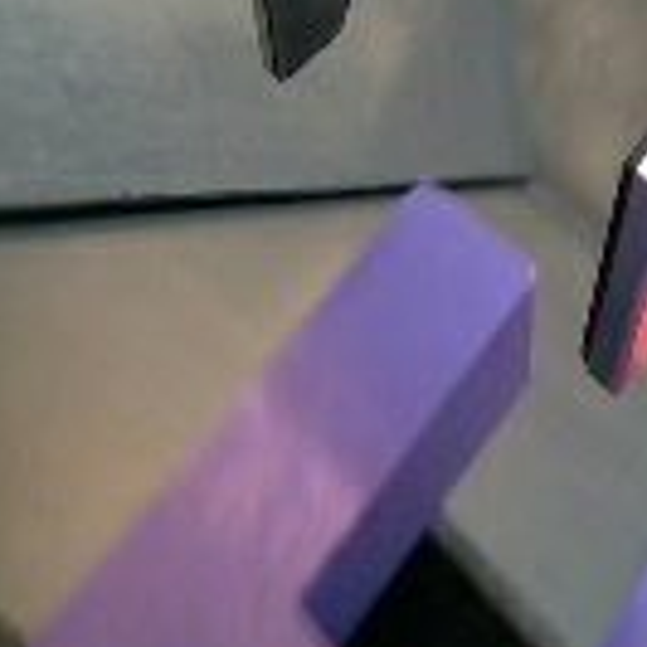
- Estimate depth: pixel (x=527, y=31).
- 58.1 centimeters.
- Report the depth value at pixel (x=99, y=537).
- 19.5 centimeters or so.
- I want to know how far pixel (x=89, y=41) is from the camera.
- Looks like 31.2 centimeters.
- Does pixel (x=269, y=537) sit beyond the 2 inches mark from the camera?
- yes
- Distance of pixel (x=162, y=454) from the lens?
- It's roughly 22.4 centimeters from the lens.
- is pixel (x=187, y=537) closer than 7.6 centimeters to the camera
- no
